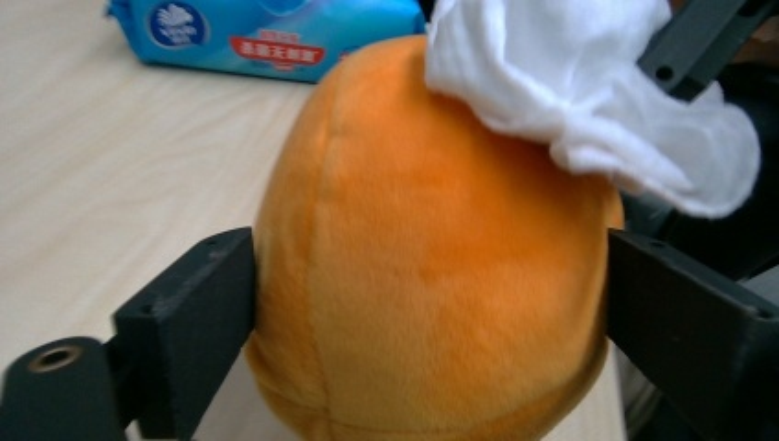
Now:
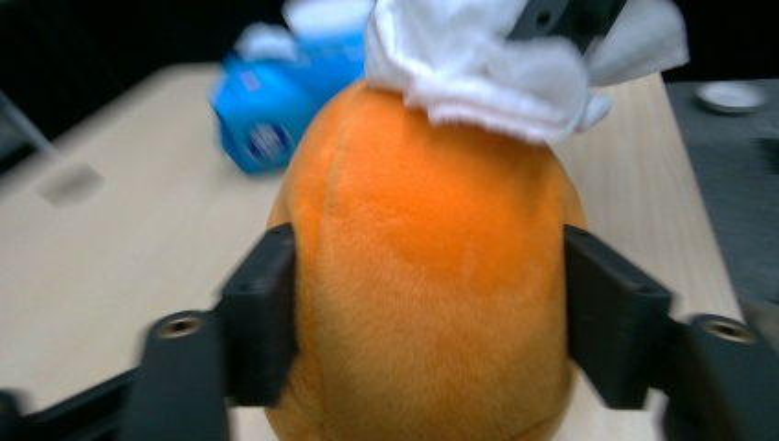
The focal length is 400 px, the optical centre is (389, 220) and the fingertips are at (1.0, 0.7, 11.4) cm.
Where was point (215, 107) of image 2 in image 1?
out of view
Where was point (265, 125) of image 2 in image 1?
[179, 8]
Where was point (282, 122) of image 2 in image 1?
[203, 9]
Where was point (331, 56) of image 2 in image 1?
out of view
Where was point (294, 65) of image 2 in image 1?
out of view
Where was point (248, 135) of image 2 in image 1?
[154, 13]
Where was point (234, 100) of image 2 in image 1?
out of view
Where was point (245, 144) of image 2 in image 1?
[148, 19]
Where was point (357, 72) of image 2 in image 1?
out of view
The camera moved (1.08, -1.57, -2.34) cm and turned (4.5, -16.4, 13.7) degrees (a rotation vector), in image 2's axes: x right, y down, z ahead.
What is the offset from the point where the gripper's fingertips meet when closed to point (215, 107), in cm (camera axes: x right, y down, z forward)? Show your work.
Match in image 1: out of view, so can't triangulate
Estimated depth ≈ 29.9 cm
Right of the camera = (x − centre x) × depth ÷ focal length = (215 − 389) × 29.9 ÷ 400 = -13.0 cm
Down from the camera = (y − centre y) × depth ÷ focal length = (107 − 220) × 29.9 ÷ 400 = -8.4 cm
Offset = (right, down, depth) − fingertips = (-13.0, -8.4, 29.9) − (1.0, 0.7, 11.4) = (-14.0, -9.1, 18.5) cm
Between the fingers? no
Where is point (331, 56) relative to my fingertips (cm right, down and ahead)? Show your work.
Match in image 1: out of view, so can't triangulate
Estimated depth ≈ 30.1 cm
Right of the camera ≈ -4.4 cm
Down from the camera ≈ -12.5 cm
Offset = (right, down, depth) − fingertips = (-4.4, -12.5, 30.1) − (1.0, 0.7, 11.4) = (-5.4, -13.2, 18.7) cm
Between the fingers? no
